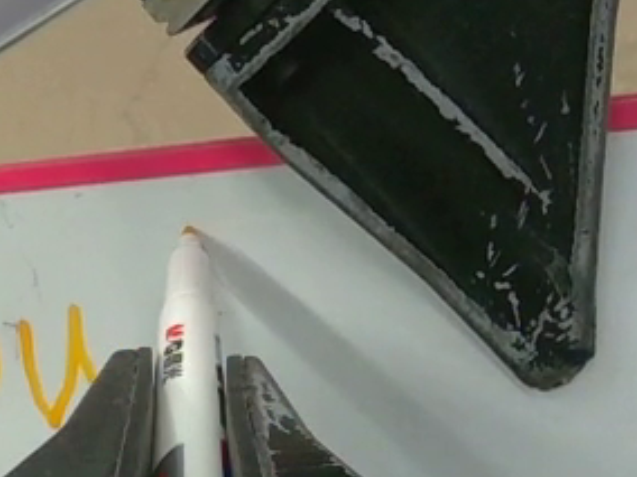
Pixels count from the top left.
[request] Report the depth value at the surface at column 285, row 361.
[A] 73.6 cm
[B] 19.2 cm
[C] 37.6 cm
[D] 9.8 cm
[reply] B
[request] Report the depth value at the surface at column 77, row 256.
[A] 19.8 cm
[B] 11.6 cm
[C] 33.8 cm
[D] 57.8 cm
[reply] A
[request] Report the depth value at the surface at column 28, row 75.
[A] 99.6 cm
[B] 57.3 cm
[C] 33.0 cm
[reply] B
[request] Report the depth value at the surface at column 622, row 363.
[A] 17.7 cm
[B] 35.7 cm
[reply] A
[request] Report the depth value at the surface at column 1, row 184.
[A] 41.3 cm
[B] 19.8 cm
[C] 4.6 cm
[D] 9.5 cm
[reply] B
